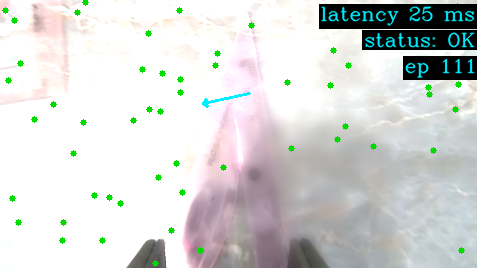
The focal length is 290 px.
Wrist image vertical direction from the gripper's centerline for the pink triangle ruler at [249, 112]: up
